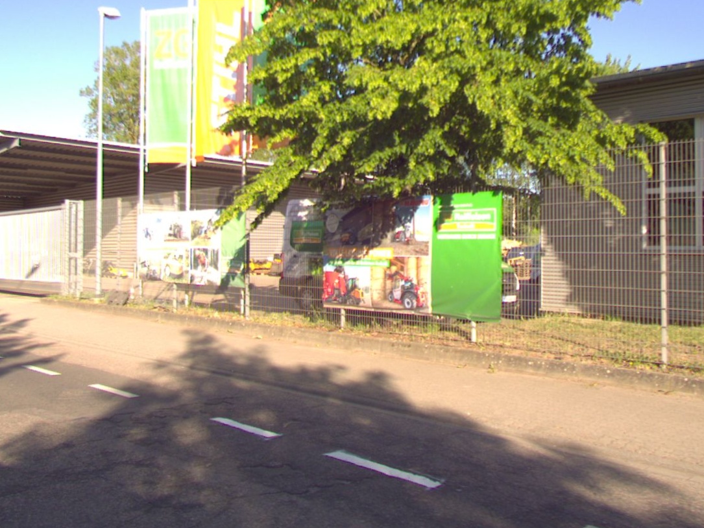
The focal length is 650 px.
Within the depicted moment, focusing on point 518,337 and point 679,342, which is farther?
point 518,337

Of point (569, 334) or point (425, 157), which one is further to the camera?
point (569, 334)

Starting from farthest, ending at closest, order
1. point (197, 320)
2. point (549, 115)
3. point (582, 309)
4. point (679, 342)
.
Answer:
1. point (197, 320)
2. point (582, 309)
3. point (679, 342)
4. point (549, 115)

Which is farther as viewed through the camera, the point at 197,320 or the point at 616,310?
the point at 197,320

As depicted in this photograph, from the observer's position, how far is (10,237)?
21.2m

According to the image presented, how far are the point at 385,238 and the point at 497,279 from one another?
2012mm

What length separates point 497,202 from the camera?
27.9ft

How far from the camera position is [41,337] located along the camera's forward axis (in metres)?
13.0

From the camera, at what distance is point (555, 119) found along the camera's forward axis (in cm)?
877

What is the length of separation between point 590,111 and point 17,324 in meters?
13.2

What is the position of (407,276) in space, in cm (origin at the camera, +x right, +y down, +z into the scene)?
(83, 18, 949)

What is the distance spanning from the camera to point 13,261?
68.8ft

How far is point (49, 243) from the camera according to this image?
62.6 ft

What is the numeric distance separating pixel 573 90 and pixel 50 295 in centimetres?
1612

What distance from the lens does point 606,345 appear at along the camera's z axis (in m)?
9.10

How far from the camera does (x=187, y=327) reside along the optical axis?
1268 centimetres

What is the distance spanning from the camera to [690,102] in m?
10.9

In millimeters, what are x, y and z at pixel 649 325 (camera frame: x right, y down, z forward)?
(5388, 1080, 11602)

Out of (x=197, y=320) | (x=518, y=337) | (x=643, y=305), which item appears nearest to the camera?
(x=518, y=337)

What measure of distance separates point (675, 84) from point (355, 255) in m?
6.40

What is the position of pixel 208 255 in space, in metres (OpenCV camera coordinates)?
(-2.85, -0.16, 13.05)

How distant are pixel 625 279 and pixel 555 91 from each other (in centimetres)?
510

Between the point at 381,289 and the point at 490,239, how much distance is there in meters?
2.03
